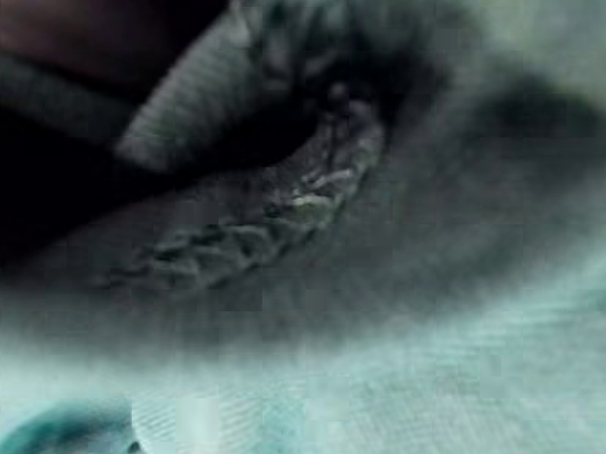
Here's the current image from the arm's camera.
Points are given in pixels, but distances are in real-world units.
Say how far the spot at (521, 275) is from the spot at (60, 37).
3.2in

The spot at (599, 260) or the spot at (23, 55): which one is nearer the camera?
the spot at (599, 260)

Range to the spot at (60, 37)?
2.9in

Of the spot at (84, 56) and the spot at (582, 238), which one is farther from the camera?
the spot at (84, 56)

is the camera less than 0.8in away from the spot at (521, 275)
no

Please give distance of the spot at (474, 190) from the spot at (599, 260).
0.6in

